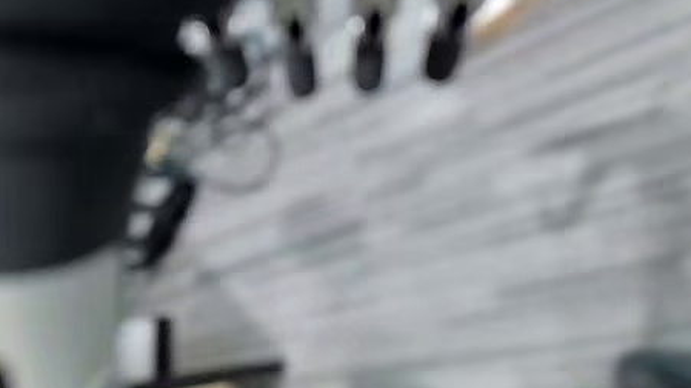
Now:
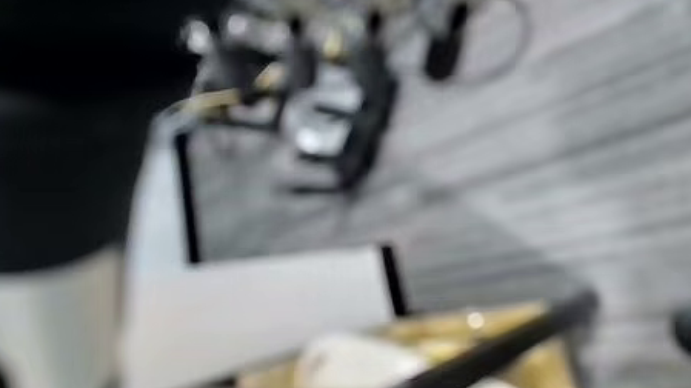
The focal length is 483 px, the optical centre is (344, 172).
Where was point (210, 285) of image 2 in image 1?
out of view
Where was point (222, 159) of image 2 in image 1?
hidden
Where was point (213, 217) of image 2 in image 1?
hidden
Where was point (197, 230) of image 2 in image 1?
hidden
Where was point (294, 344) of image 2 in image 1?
hidden
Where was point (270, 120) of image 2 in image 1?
hidden
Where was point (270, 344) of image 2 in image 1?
hidden
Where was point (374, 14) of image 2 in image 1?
on the gripper
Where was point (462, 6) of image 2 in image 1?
on the gripper
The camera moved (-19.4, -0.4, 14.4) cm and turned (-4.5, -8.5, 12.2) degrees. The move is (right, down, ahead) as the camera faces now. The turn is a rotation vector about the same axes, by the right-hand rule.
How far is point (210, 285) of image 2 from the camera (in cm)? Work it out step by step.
In image 1: out of view, so can't triangulate
Depth by eye ≈ 61.6 cm
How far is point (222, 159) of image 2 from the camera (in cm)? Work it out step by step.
In image 1: hidden, so can't triangulate
Depth by eye ≈ 131.8 cm
